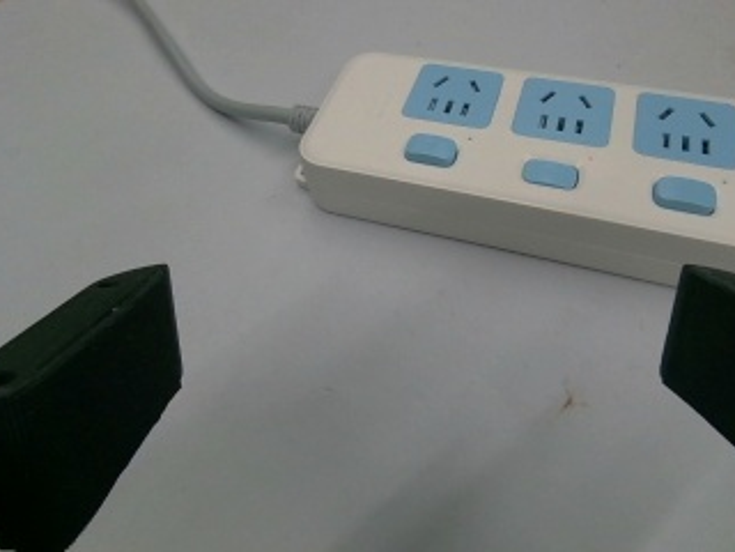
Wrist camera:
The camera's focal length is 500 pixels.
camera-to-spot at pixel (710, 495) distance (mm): 137
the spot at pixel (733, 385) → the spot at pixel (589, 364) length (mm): 85
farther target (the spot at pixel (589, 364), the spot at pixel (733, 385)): spot at pixel (589, 364)
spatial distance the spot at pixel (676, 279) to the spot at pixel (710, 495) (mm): 69
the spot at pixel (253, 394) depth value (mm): 169
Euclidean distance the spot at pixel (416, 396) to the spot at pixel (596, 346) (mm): 63
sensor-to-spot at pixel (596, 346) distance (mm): 165
